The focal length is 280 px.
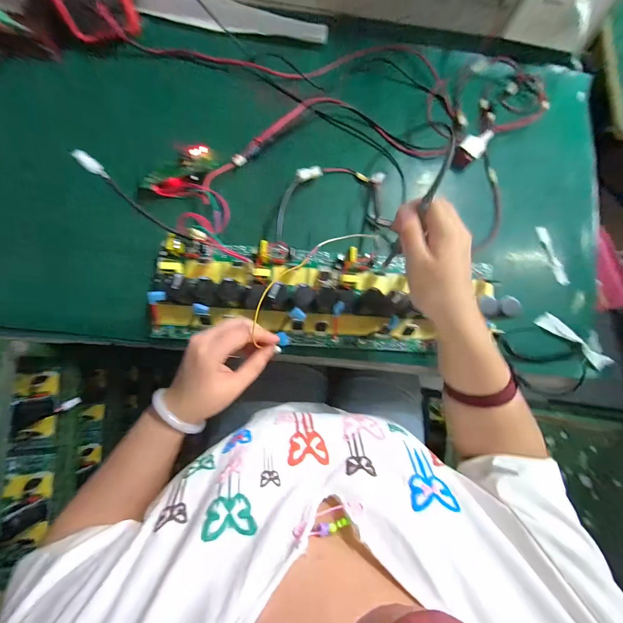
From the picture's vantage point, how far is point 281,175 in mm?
437

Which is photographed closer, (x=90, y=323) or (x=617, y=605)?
(x=617, y=605)

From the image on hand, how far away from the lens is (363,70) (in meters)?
0.453

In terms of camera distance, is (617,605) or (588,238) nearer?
(617,605)

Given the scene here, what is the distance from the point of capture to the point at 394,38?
0.467m

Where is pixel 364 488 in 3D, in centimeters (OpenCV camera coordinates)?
(4.6, 15.4, 24.7)

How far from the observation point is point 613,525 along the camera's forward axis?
2.383ft

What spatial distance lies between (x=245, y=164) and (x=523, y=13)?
457mm

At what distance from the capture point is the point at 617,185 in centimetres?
101.7

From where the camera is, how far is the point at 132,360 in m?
0.609

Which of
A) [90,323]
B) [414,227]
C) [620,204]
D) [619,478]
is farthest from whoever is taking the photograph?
[620,204]

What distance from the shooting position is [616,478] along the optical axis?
28.82 inches

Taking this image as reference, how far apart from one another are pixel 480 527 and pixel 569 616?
0.057 meters

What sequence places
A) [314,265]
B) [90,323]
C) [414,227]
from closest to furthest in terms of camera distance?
[414,227] < [314,265] < [90,323]

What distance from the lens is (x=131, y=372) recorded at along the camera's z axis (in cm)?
60.0

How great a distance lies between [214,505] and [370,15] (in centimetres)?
68.7

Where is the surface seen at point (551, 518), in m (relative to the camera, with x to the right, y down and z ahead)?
(0.205, 0.178, 0.243)

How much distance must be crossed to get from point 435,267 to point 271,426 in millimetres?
226

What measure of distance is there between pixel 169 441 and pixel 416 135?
1.762ft

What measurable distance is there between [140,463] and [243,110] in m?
0.563

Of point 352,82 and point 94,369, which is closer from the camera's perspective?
point 352,82

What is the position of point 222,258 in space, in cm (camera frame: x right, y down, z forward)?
(-12.6, -7.5, 40.1)

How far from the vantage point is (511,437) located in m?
0.325
